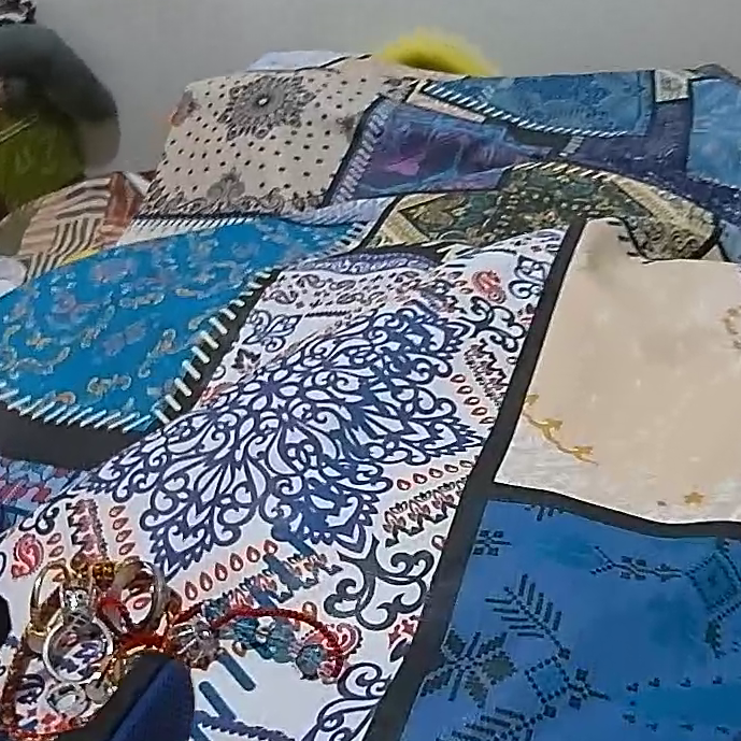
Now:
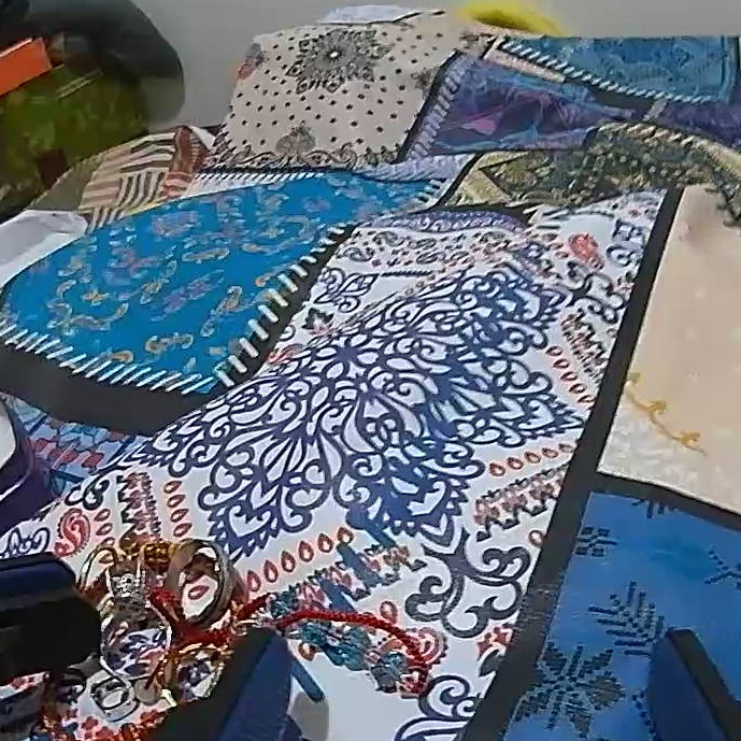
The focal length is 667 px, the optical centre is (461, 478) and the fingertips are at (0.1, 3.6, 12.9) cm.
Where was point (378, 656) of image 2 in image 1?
[301, 648]
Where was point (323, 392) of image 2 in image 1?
[249, 422]
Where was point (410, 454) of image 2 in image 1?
[327, 474]
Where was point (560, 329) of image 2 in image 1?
[464, 358]
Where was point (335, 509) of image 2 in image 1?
[261, 524]
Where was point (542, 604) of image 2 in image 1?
[444, 598]
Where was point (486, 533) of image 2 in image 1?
[394, 540]
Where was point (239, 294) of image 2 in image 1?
[173, 336]
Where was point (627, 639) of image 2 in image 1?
[519, 623]
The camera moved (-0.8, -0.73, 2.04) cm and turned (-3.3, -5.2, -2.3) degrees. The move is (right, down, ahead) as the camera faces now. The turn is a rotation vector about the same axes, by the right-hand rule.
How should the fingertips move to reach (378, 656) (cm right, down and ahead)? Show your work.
In image 1: (301, 648)
Lens distortion: small
With the camera's turn undone = (301, 648) rotated by (3.3, 5.2, 2.3) degrees = (360, 600)
Parallax in y = 600 − 656 = -56 px
Pixels from centre = 600 − 478 = 122 px
Depth = (focal length × move down − pixels from centre × move ahead) / parallax = (667 × (-0.73) − 122 × 2.04) / (-56) = (-486.91 − 248.88) / (-56) = -735.79 / (-56) = 13.1 cm
Right of the camera = (x − centre x) × depth / focal length = (378 − 461) × 13.1 / 667 = -1.6 cm
Down from the camera = (y − centre y) × depth / focal length = (656 − 478) × 13.1 / 667 = 3.5 cm
Offset = (right, down, depth) − fingertips = (-1.6, 3.5, 13.1) − (0.1, 3.6, 12.9) = (-1.7, -0.1, 0.2) cm
Between the fingers? yes
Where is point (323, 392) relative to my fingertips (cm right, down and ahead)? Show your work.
In image 1: (249, 422)
Lens distortion: small
With the camera's turn undone = (249, 422) rotated by (3.3, 5.2, 2.3) degrees = (316, 378)
Parallax in y = 378 − 392 = -14 px
Pixels from centre = 378 − 478 = -100 px
Depth = (focal length × move down − pixels from centre × move ahead) / parallax = (667 × (-0.73) − (-100) × 2.04) / (-14) = (-486.91 − (-204)) / (-14) = -282.91 / (-14) = 20.2 cm
Right of the camera ≈ -4.3 cm
Down from the camera ≈ -2.7 cm
Offset = (right, down, depth) − fingertips = (-4.3, -2.7, 20.2) − (0.1, 3.6, 12.9) = (-4.4, -6.3, 7.3) cm
Between the fingers? no
